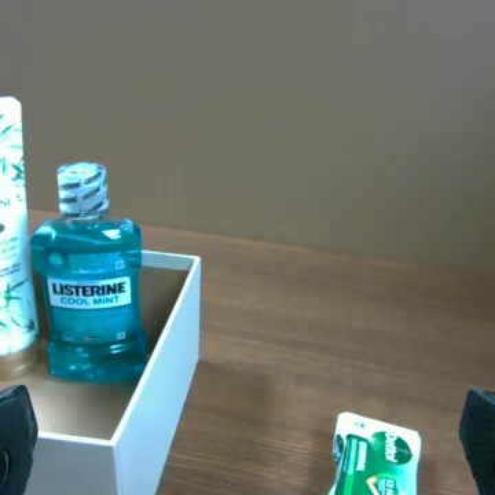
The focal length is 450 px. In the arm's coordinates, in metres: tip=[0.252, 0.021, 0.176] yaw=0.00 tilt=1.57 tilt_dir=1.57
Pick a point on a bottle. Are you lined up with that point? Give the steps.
Bottle: at (92, 292)
Going straight down, the gripper lands: below the picture
Offset right in the picture ~ -0.114 m
Offset up in the picture ~ 0.204 m
Picture right, in the arm's axes = (cos(yaw), sin(yaw)) = (cos(0.00), sin(0.00)) = (1.000, 0.000)
Picture up, in the arm's axes = (-sin(yaw), cos(yaw)) = (0.000, 1.000)
Move = offset right * picture right + offset up * picture up = -0.114 * (1.000, 0.000) + 0.204 * (0.000, 1.000) = (-0.114, 0.204) m
Target = tip + move = (0.252, 0.021) + (-0.114, 0.204) = (0.138, 0.225) m
Distance to move = sqrt((-0.114)**2 + 0.204**2) = 0.234 m
Lined up (within 0.02 m)? 0.234 >= 0.02, so no
